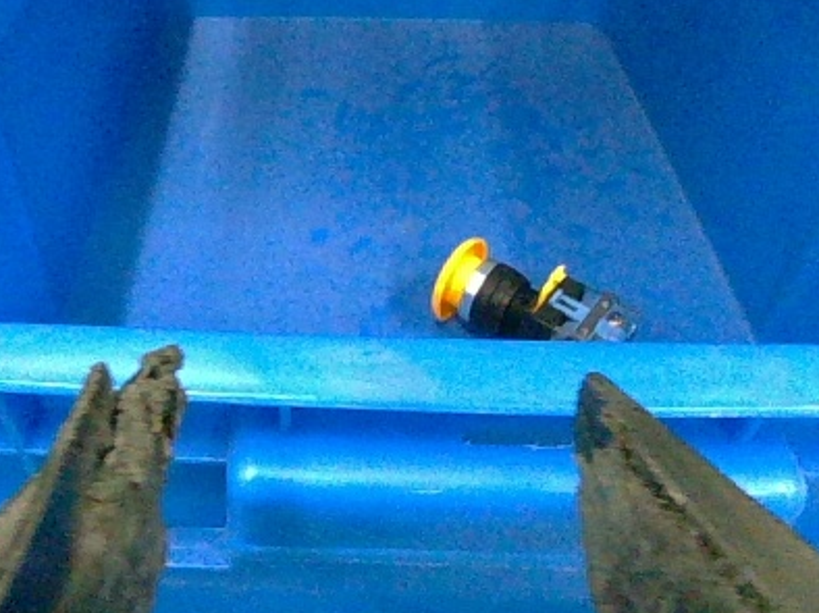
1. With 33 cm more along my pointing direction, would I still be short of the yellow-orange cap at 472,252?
no
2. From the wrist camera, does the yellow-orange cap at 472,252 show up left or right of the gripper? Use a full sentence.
The lateral correction needed for the yellow-orange cap at 472,252 is to the right.
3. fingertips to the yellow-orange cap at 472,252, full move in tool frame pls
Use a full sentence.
Move the gripper 6.5 cm right, 12.8 cm down and 22.9 cm forward.
